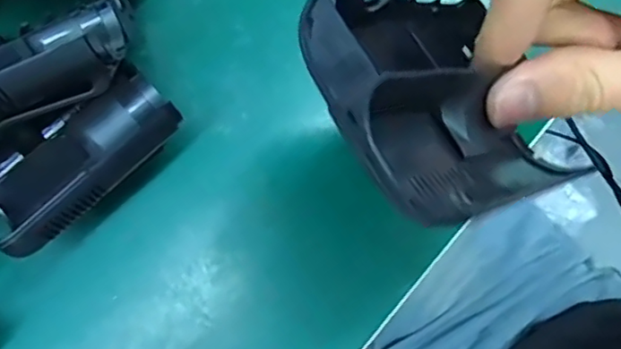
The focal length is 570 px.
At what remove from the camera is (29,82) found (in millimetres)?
198

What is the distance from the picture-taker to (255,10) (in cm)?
26.8

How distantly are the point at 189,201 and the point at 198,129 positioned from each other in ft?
0.107

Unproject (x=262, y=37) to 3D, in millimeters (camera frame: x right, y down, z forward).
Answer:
(-23, -65, 265)

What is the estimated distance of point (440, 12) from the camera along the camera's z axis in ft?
0.599

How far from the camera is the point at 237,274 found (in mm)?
248

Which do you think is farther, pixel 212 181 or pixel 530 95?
pixel 212 181

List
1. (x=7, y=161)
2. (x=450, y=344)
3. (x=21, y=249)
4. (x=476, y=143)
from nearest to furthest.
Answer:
(x=476, y=143), (x=21, y=249), (x=7, y=161), (x=450, y=344)

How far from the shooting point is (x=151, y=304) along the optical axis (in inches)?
9.66

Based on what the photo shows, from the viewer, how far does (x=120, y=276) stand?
0.809 ft

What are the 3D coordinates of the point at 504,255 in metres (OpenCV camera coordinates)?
(0.142, 0.058, 0.444)

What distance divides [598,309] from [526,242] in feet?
0.199

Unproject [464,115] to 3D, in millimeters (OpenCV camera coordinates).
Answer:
(45, -18, 172)

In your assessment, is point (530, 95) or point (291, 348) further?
point (291, 348)

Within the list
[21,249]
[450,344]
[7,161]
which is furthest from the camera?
[450,344]

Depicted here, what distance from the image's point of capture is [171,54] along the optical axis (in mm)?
260

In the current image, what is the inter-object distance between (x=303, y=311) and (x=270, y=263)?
0.079 feet

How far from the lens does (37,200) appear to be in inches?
9.24

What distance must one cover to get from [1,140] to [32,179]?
0.022 m

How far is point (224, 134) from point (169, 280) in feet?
0.221

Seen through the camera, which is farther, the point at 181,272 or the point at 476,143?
the point at 181,272

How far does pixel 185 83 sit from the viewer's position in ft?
0.844

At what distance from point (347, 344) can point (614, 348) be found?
21.2 centimetres
